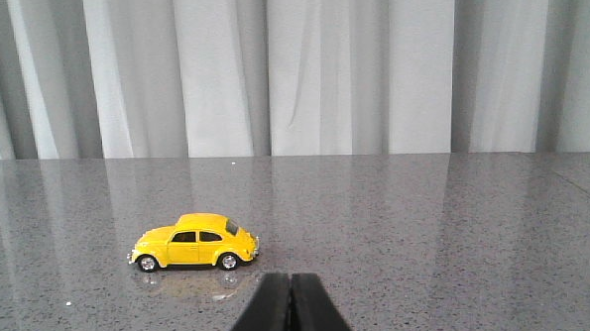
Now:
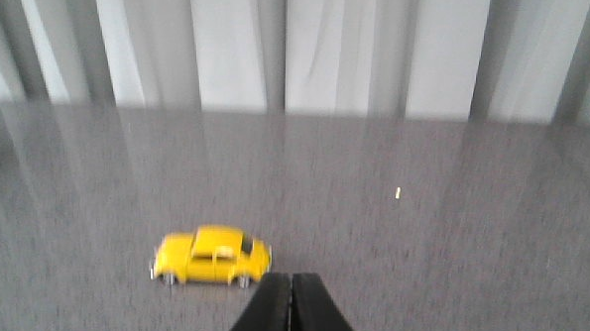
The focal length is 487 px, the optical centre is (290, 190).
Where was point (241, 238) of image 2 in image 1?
[226, 221]
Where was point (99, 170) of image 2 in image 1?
[82, 200]
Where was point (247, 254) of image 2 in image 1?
[232, 235]
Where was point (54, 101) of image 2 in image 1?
[41, 157]
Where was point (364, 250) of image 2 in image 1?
[357, 239]
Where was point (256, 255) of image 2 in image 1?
[242, 237]
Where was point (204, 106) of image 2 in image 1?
[191, 153]
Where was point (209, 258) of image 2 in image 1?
[192, 241]
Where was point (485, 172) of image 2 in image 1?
[473, 184]
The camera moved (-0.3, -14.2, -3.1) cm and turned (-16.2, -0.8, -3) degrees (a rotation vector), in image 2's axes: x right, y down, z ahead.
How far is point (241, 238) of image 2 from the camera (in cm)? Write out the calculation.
In image 1: (226, 221)
Lens distortion: small
With the camera's turn undone = (226, 221) rotated by (16.2, 0.8, 3) degrees = (234, 78)
Shift in y = 78 - 238 = -160 px
Pixels from centre = 78 - 190 = -112 px
Depth = (focal length * move down - pixels from centre * move ahead) / shift = (487 * (-14.2) - (-112) * (-3.1)) / (-160) = (-6915.4 - 347.2) / (-160) = -7262.6 / (-160) = 45.4 cm
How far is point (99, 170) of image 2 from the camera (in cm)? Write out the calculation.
In image 1: (82, 200)
Lens distortion: small
With the camera's turn undone = (82, 200) rotated by (16.2, 0.8, 3) degrees = (86, 48)
Shift in y = 48 - 170 = -122 px
Pixels from centre = 48 - 190 = -142 px
Depth = (focal length * move down - pixels from centre * move ahead) / shift = (487 * (-14.2) - (-142) * (-3.1)) / (-122) = (-6915.4 - 440.2) / (-122) = -7355.6 / (-122) = 60.3 cm
